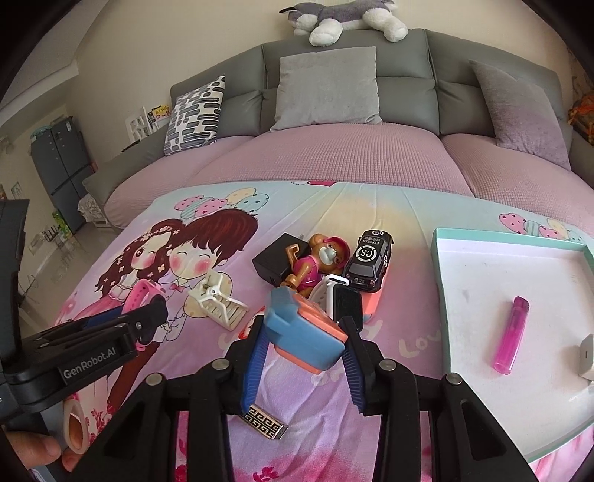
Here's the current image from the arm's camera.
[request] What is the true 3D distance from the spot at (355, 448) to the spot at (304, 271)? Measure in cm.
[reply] Estimated: 15.1 centimeters.
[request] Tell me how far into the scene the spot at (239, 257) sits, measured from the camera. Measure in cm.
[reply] The spot at (239, 257) sits about 27.3 centimeters away.
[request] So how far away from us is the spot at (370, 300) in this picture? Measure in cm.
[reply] Its depth is about 18.4 centimeters.
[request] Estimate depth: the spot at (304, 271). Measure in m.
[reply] I'd say 0.198 meters.
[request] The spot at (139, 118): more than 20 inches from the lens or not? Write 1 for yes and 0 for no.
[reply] 1
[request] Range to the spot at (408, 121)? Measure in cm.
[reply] Its depth is about 66.5 centimeters.
